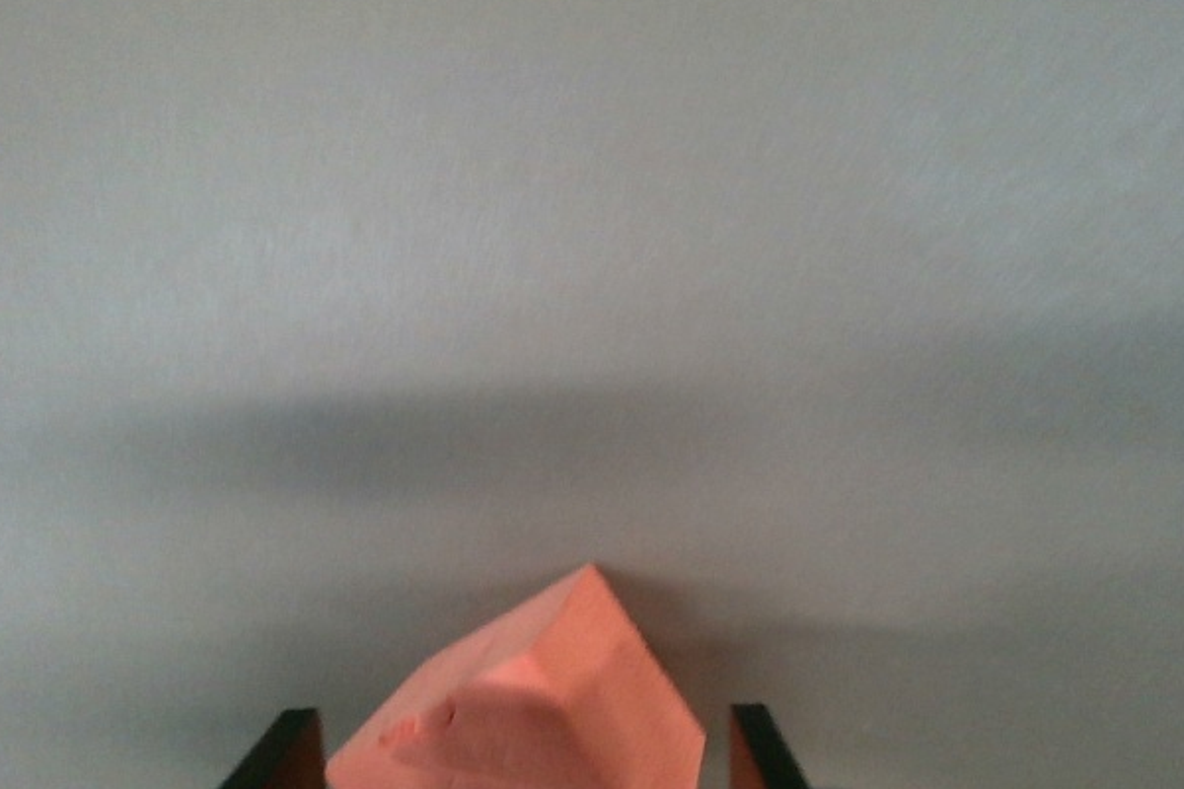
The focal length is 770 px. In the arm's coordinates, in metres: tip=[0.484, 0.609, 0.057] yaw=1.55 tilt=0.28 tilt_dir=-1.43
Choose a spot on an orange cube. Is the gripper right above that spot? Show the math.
Orange cube: at (531, 770)
Where the gripper would land: (527, 724)
Offset right in the picture ~ 0.005 m
Offset up in the picture ~ -0.003 m
Picture right, in the arm's axes = (cos(yaw), sin(yaw)) = (cos(1.55), sin(1.55)) = (0.021, 1.000)
Picture up, in the arm's axes = (-sin(yaw), cos(yaw)) = (-1.000, 0.021)
Move = offset right * picture right + offset up * picture up = 0.005 * (0.021, 1.000) + (-0.003) * (-1.000, 0.021) = (0.003, 0.005) m
New position = tip + move = (0.484, 0.609) + (0.003, 0.005) = (0.487, 0.614) m
Length of the move = sqrt(0.003**2 + 0.005**2) = 0.006 m
Lined up (within 0.02 m)? 0.006 < 0.02, so yes
